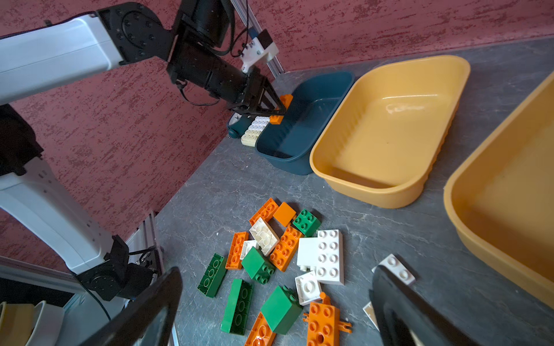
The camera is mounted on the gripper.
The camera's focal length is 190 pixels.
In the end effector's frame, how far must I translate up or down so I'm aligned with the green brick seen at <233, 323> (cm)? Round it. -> 22 cm down
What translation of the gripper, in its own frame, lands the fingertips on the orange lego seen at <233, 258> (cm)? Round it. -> 8 cm left, 22 cm down and 20 cm forward
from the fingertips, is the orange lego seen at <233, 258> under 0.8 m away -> Yes
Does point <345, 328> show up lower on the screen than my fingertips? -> Yes
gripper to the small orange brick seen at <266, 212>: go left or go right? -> Left
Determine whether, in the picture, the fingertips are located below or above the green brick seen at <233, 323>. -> Above
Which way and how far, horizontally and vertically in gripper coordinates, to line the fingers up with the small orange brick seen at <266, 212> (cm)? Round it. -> 2 cm left and 16 cm down
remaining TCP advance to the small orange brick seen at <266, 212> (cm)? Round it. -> 25 cm
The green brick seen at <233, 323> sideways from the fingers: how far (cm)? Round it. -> 6 cm left
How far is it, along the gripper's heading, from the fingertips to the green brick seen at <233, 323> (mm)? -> 96 mm
